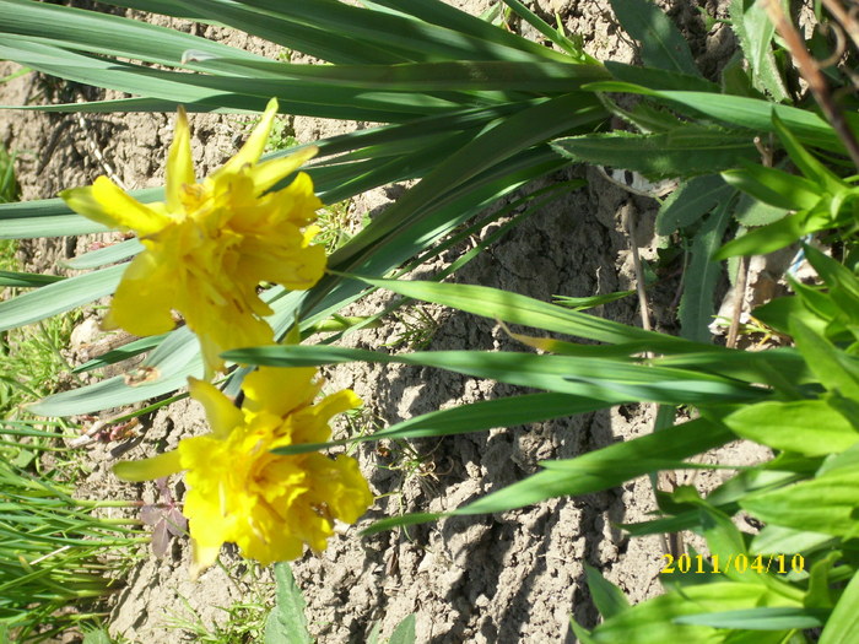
Quick one: the broad green leaf at pixel (660, 150) or the yellow daffodil flower at pixel (212, 243), which is farther out from the camera? -> The broad green leaf
Work out how far the green leaf at pixel (536, 372) is from the broad green leaf at pixel (660, 150). Measure in cm. Round it. Write numbers in words. -> Twelve centimetres
What's the distance to the yellow flower petal at pixel (114, 207) from the camera position, in cm? Round it. Write numbers in words. -> Forty-three centimetres
Looking at this photo, what's the depth of the green leaf at pixel (536, 372), in cm? Round it. Write numbers in words. -> Forty-three centimetres
How much extra distance from the camera does pixel (146, 82) have compared with pixel (264, 507), in cm? Round it. Write numbers in words. -> Eleven centimetres
Could you work out the distance between the yellow flower petal at pixel (114, 207) and the yellow daffodil flower at pixel (212, 243), in cm? Round it. Write numbers in words. -> Four centimetres
